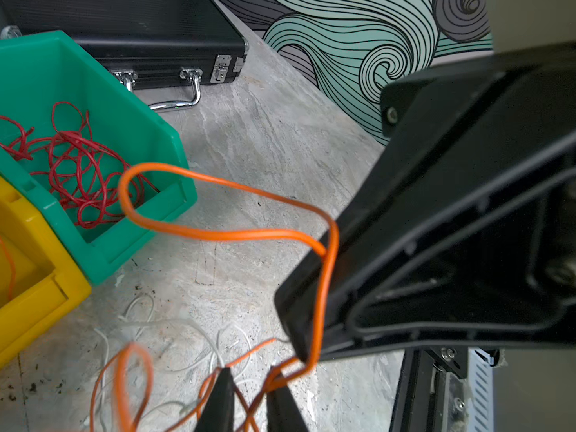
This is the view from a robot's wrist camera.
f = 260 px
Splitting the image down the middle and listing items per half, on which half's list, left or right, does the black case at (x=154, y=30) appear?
left

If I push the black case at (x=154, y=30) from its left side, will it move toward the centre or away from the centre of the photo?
toward the centre

